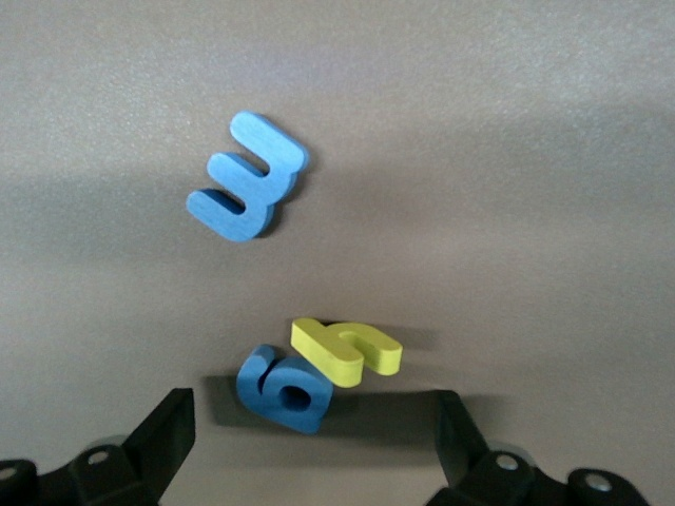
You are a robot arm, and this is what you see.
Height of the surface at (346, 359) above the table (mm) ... 25
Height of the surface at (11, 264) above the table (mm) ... 0
